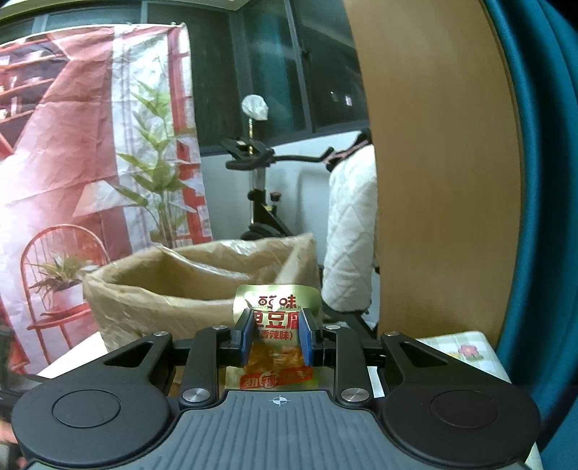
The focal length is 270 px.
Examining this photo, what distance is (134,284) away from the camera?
1.331 feet

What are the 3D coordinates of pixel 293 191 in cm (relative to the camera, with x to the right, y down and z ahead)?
(8.1, -36.2, 156.3)

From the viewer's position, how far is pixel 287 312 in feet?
0.44

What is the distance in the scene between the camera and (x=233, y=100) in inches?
67.56

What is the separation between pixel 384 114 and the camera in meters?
0.47

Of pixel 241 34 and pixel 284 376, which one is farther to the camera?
pixel 241 34

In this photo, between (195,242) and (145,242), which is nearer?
(145,242)

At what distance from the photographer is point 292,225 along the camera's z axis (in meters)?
1.63

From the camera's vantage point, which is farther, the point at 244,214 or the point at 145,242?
the point at 244,214

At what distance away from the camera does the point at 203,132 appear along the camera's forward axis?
1621mm

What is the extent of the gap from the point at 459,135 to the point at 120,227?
45.63 inches

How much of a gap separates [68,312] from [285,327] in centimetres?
114.1

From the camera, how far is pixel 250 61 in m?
1.66

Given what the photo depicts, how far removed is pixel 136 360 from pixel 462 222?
537 millimetres

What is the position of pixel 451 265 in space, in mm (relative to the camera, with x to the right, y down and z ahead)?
(347, 27, 465)

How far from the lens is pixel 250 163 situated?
1.00 meters

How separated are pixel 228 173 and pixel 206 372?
170.2 centimetres
